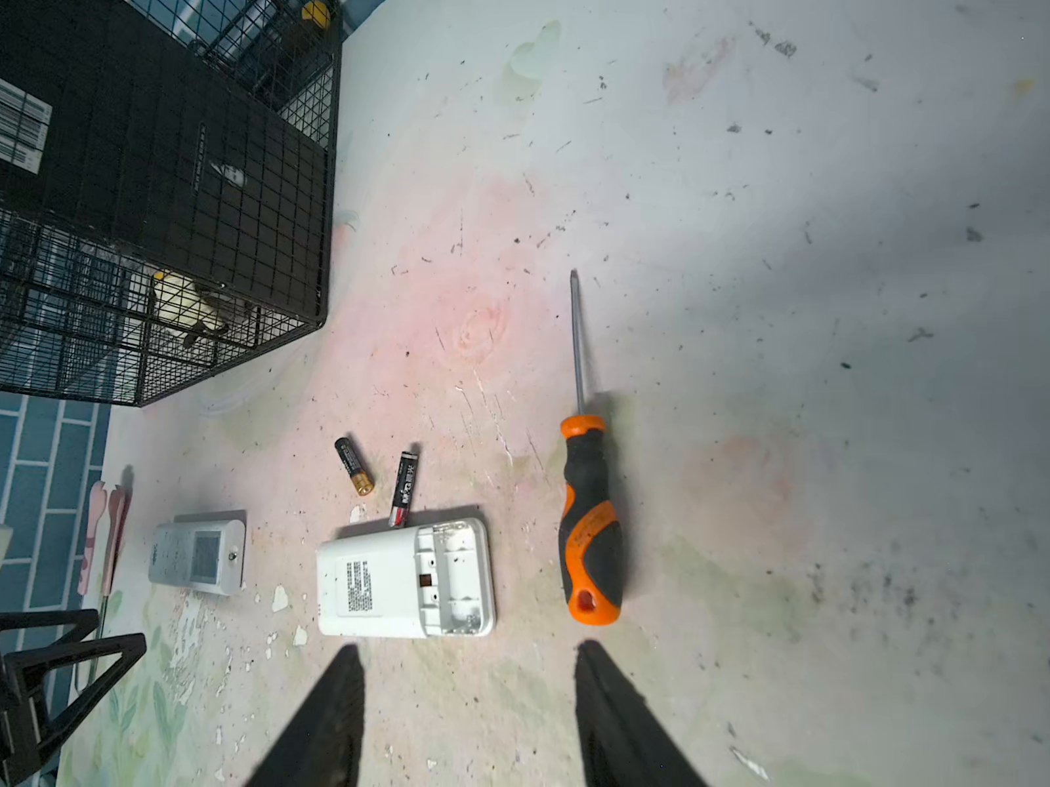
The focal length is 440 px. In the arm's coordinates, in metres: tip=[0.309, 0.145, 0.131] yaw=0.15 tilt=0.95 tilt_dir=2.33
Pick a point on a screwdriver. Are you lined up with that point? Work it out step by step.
Screwdriver: pixel (589, 534)
Where the gripper would land if lowered straight down: (624, 608)
Error right in the image ~ -0.008 m
Error up in the image ~ 0.026 m
Image right, in the arm's axes = (cos(yaw), sin(yaw)) = (cos(0.15), sin(0.15)) = (0.989, 0.149)
Image up, in the arm's axes = (-sin(yaw), cos(yaw)) = (-0.149, 0.989)
Move = error right * image right + error up * image up = -0.008 * (0.989, 0.149) + 0.026 * (-0.149, 0.989) = (-0.012, 0.025) m
Goal = tip + move = (0.309, 0.145) + (-0.012, 0.025) = (0.297, 0.170) m
Distance to move = sqrt((-0.012)**2 + 0.025**2) = 0.028 m
Lined up (within 0.02 m)? 0.028 >= 0.02, so no
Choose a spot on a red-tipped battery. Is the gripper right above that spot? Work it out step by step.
Red-tipped battery: pixel (405, 482)
Where the gripper would land if lowered straight down: (624, 608)
Error right in the image ~ -0.126 m
Error up in the image ~ 0.054 m
Image right, in the arm's axes = (cos(yaw), sin(yaw)) = (cos(0.15), sin(0.15)) = (0.989, 0.149)
Image up, in the arm's axes = (-sin(yaw), cos(yaw)) = (-0.149, 0.989)
Move = error right * image right + error up * image up = -0.126 * (0.989, 0.149) + 0.054 * (-0.149, 0.989) = (-0.133, 0.035) m
Goal = tip + move = (0.309, 0.145) + (-0.133, 0.035) = (0.176, 0.180) m
Distance to move = sqrt((-0.133)**2 + 0.035**2) = 0.138 m
Lined up (within 0.02 m)? 0.138 >= 0.02, so no
